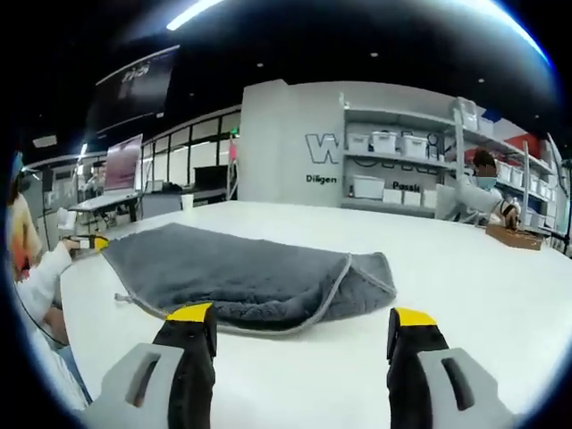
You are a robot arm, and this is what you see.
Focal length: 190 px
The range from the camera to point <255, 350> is 16.0 cm.
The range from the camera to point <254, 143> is 278.7 cm.
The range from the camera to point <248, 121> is 272.8 cm.
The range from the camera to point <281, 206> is 113.6 cm.
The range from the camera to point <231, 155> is 271.7 cm.
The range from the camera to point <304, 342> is 17.5 cm.
